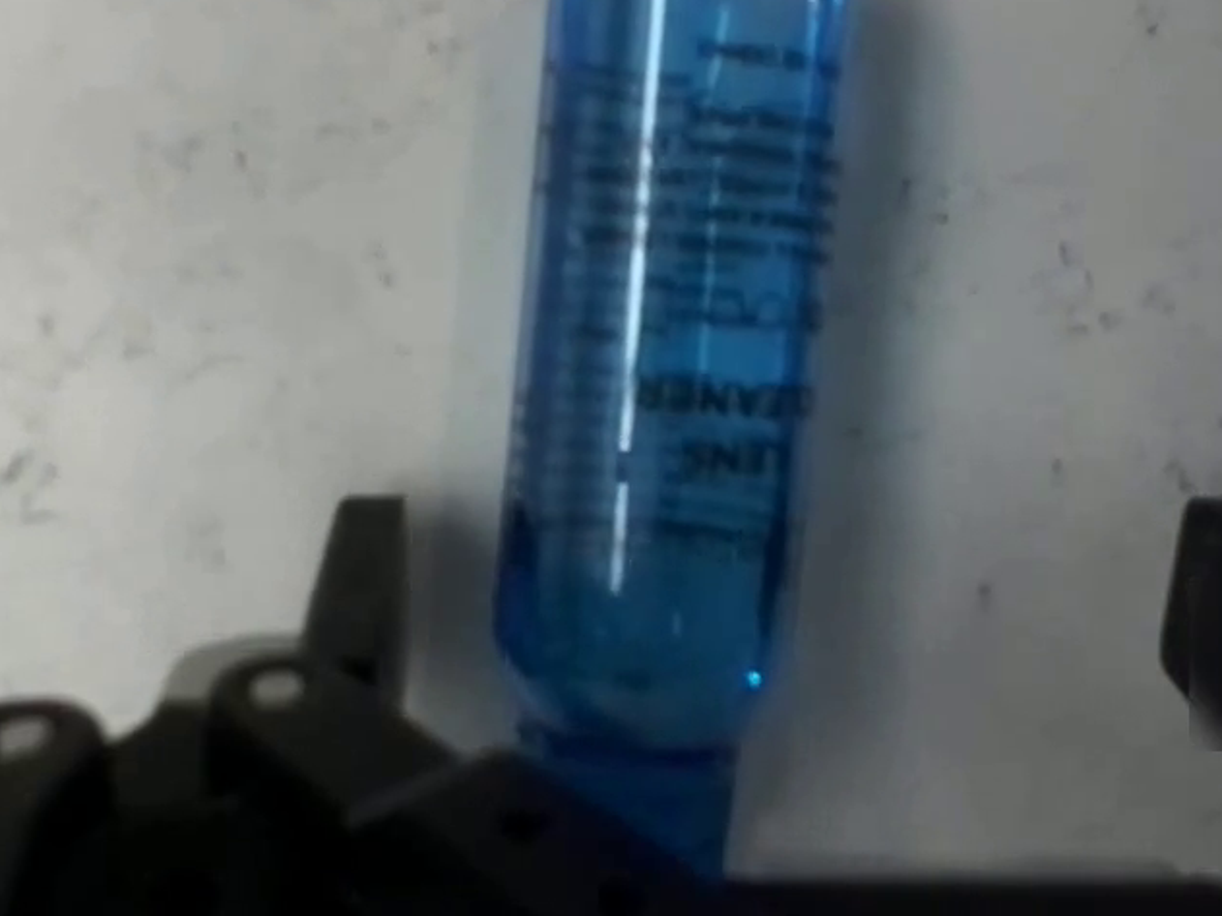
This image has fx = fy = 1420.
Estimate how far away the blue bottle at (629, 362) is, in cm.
14.6
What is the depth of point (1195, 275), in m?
0.170
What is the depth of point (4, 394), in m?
0.159
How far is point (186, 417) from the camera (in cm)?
16.1
